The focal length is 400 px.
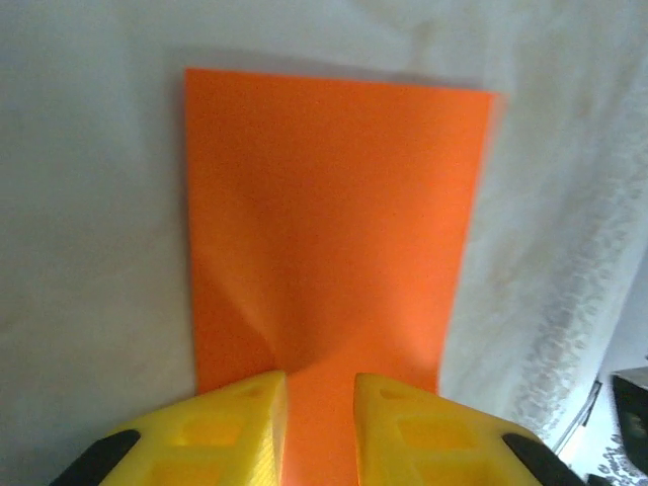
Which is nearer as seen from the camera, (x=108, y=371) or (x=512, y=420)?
(x=108, y=371)

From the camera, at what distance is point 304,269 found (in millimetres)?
87

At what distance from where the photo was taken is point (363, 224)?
9.5 cm

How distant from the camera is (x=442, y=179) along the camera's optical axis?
0.368 ft

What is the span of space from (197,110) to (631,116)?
278mm

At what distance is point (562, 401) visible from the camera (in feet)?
1.307

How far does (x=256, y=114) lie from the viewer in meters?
0.067

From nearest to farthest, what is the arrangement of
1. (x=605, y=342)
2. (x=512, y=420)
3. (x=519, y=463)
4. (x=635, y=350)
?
(x=519, y=463) → (x=512, y=420) → (x=605, y=342) → (x=635, y=350)

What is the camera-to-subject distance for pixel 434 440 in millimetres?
72

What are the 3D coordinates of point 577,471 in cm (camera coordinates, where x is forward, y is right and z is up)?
(63.4, 41.9, -36.2)

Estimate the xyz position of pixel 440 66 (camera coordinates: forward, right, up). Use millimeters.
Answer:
(98, 31, 45)

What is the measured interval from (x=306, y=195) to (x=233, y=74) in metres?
0.027

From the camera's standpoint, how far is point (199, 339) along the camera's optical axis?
7.4cm

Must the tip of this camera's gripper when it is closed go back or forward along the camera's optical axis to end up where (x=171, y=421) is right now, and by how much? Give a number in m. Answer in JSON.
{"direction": "back", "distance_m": 0.027}

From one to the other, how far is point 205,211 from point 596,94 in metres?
0.200

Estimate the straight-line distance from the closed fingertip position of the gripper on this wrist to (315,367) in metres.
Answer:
0.008

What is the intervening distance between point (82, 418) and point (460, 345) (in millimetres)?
140

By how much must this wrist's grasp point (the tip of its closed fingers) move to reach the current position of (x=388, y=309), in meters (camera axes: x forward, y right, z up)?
(0.021, 0.020, 0.016)

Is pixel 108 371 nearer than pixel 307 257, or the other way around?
pixel 108 371

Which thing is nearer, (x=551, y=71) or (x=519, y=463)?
(x=519, y=463)

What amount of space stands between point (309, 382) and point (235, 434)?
3.2 cm

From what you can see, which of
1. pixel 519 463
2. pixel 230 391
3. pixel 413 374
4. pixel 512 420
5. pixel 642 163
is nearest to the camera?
pixel 519 463

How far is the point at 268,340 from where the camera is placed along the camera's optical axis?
86 millimetres

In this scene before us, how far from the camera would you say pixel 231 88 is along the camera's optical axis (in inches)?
2.47

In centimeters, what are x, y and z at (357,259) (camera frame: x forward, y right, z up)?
(9.8, 1.0, -0.3)

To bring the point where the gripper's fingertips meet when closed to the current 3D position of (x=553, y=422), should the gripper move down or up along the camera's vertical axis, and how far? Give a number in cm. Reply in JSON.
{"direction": "down", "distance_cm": 14.7}
